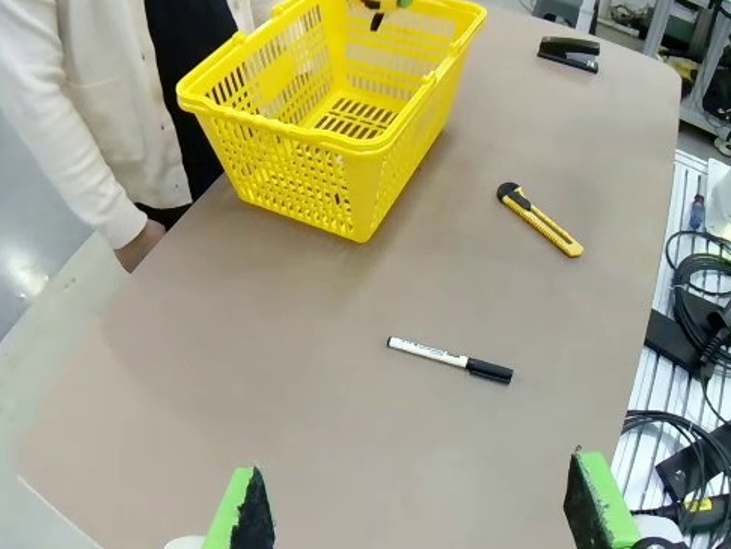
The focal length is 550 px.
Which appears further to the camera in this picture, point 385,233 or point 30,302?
point 30,302

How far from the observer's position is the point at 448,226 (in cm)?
68.2

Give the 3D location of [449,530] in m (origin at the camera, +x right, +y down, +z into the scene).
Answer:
(0.076, 0.235, 0.461)

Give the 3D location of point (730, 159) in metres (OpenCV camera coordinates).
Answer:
(1.733, -0.582, 2.166)

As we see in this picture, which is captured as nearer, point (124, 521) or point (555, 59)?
point (124, 521)

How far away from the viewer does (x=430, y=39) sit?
0.723m

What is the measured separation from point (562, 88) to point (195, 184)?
64.2 centimetres

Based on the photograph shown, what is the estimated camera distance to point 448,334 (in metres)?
0.589

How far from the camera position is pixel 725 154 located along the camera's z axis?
85.36 inches

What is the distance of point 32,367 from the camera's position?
5.194 ft

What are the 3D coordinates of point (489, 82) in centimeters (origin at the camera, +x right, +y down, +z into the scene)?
(20.8, -33.2, 88.3)

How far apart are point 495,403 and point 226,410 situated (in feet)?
0.907

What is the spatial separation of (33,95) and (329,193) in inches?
14.99

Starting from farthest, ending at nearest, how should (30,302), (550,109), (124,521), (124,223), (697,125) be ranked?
1. (697,125)
2. (30,302)
3. (550,109)
4. (124,223)
5. (124,521)

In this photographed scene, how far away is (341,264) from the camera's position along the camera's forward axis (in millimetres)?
648

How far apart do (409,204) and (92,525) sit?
21.06 inches

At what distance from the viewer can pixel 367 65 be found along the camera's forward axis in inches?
31.34

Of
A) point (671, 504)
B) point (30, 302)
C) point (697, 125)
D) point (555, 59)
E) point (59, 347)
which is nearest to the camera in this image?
point (671, 504)

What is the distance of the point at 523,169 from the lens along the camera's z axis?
748 mm

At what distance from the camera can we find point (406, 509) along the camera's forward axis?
475 millimetres

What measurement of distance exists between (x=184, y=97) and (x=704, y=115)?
95.55 inches

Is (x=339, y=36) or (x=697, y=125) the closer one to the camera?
(x=339, y=36)

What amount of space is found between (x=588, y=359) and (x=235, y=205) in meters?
0.481
